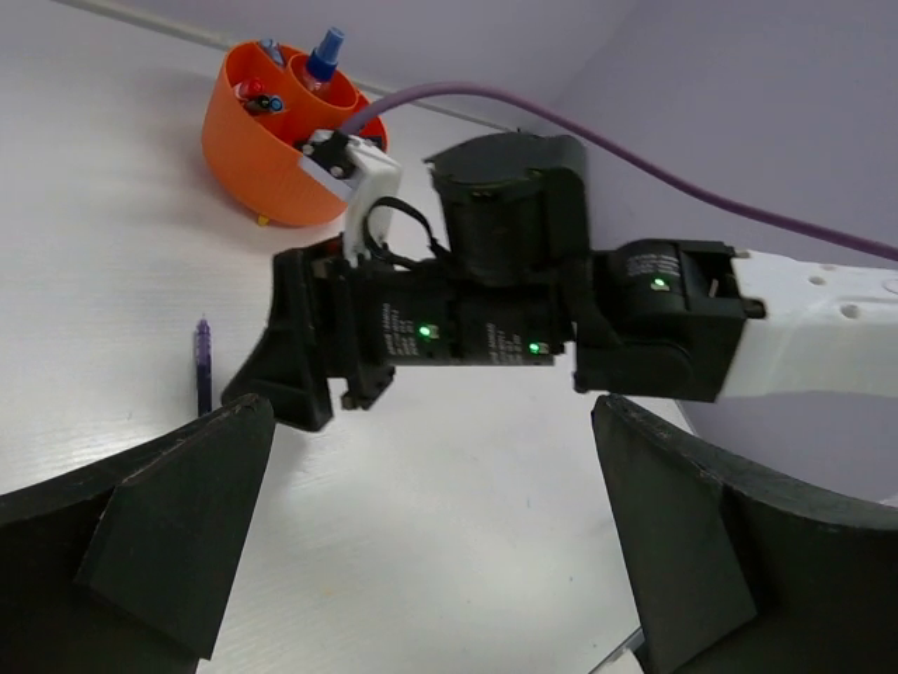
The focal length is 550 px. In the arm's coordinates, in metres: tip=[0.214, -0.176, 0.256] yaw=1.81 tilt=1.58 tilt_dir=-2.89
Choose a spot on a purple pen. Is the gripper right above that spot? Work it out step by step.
Purple pen: at (204, 336)
Going straight down, the gripper lands at: (194, 608)
Offset right in the image ≈ -0.046 m
Offset up in the image ≈ 0.175 m
Image right, in the arm's axes = (cos(yaw), sin(yaw)) = (cos(1.81), sin(1.81)) = (-0.237, 0.972)
Image up, in the arm's axes = (-sin(yaw), cos(yaw)) = (-0.972, -0.237)
Move = offset right · image right + offset up · image up = -0.046 · (-0.237, 0.972) + 0.175 · (-0.972, -0.237) = (-0.159, -0.086) m
Goal = tip + move = (0.214, -0.176) + (-0.159, -0.086) = (0.055, -0.262) m
Length of the move = √((-0.159)² + (-0.086)²) = 0.181 m
Lined up (within 0.02 m)? 0.181 ≥ 0.02, so no
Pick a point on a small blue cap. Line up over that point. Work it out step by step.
Small blue cap: at (323, 59)
Going straight down, the gripper lands at: (194, 608)
Offset right in the image ≈ -0.045 m (as if seen from straight overhead; perspective puts the point's pixel right of the landing spot)
Offset up in the image ≈ 0.368 m
Image right, in the arm's axes = (cos(yaw), sin(yaw)) = (cos(1.81), sin(1.81)) = (-0.237, 0.972)
Image up, in the arm's axes = (-sin(yaw), cos(yaw)) = (-0.972, -0.237)
Move = offset right · image right + offset up · image up = -0.045 · (-0.237, 0.972) + 0.368 · (-0.972, -0.237) = (-0.347, -0.131) m
Goal = tip + move = (0.214, -0.176) + (-0.347, -0.131) = (-0.133, -0.307) m
Length of the move = √((-0.347)² + (-0.131)²) = 0.371 m
Lined up already (within 0.02 m)? 0.371 ≥ 0.02, so no
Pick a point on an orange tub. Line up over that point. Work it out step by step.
Orange tub: at (250, 155)
Going straight down, the gripper lands at: (194, 608)
Offset right in the image ≈ -0.066 m (as if seen from straight overhead; perspective puts the point's pixel right of the landing spot)
Offset up in the image ≈ 0.305 m
Image right, in the arm's axes = (cos(yaw), sin(yaw)) = (cos(1.81), sin(1.81)) = (-0.237, 0.972)
Image up, in the arm's axes = (-sin(yaw), cos(yaw)) = (-0.972, -0.237)
Move = offset right · image right + offset up · image up = -0.066 · (-0.237, 0.972) + 0.305 · (-0.972, -0.237) = (-0.281, -0.136) m
Goal = tip + move = (0.214, -0.176) + (-0.281, -0.136) = (-0.067, -0.312) m
Length of the move = √((-0.281)² + (-0.136)²) = 0.312 m
Lined up already (within 0.02 m)? 0.312 ≥ 0.02, so no
